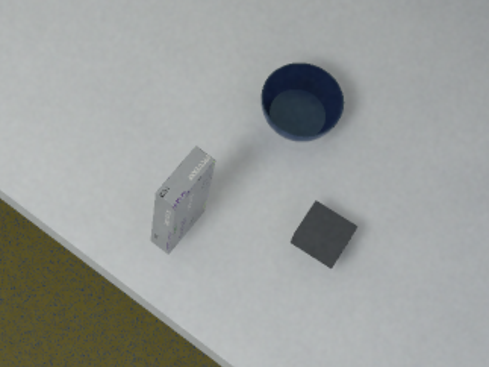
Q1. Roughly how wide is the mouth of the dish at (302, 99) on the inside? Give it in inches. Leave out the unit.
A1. 3.2

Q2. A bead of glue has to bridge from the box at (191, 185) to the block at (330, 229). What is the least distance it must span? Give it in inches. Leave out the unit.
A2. 3.5

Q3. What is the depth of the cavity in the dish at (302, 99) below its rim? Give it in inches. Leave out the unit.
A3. 1.3

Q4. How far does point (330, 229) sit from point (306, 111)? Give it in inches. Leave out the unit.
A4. 5.6

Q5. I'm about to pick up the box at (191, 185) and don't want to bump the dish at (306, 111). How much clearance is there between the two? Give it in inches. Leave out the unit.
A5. 4.1

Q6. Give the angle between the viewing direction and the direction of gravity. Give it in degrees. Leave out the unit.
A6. 24

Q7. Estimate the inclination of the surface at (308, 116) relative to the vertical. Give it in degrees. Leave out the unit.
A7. 90

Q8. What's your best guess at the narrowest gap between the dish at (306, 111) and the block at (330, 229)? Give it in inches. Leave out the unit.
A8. 2.5

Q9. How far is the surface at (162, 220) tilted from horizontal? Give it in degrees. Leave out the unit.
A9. 90

